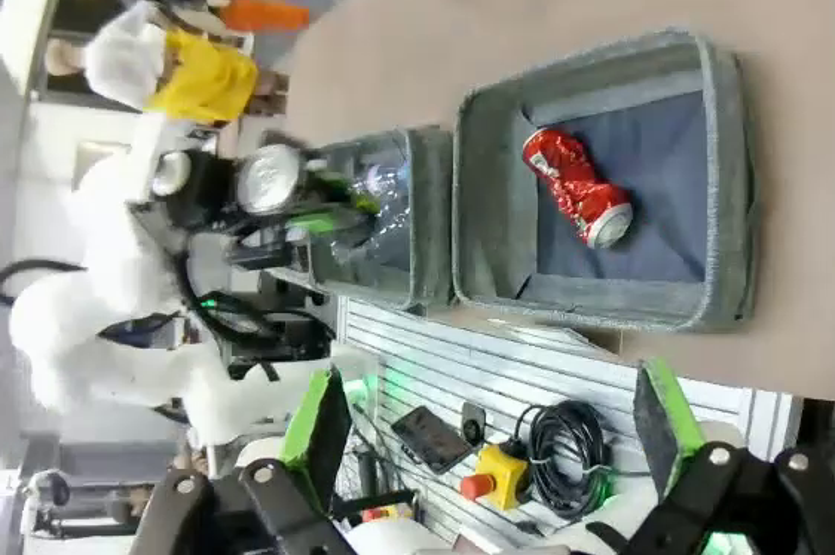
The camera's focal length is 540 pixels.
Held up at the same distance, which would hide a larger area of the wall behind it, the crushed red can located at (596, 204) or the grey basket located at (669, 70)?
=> the grey basket
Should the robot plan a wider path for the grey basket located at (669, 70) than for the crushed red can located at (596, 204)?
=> yes
